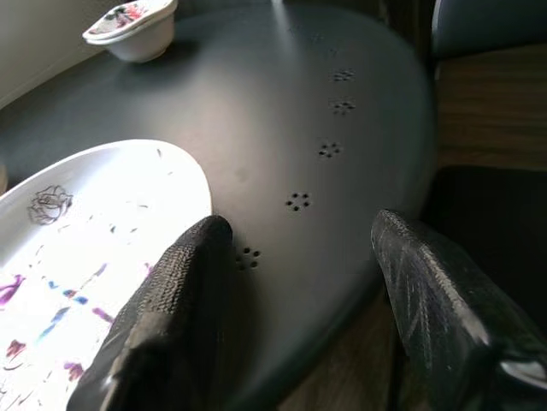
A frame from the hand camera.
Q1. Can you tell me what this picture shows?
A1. Two gripper fingers reach over a dark table with a row of small hole patterns, next to a white plate with a rose drawing and colourful marks, with a small flower-patterned bowl further back.

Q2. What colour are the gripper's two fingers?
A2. Black

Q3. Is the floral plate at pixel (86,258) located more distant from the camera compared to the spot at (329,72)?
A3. No

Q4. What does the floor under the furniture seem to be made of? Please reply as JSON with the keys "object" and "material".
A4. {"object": "floor", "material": "wood or wood-look planks"}

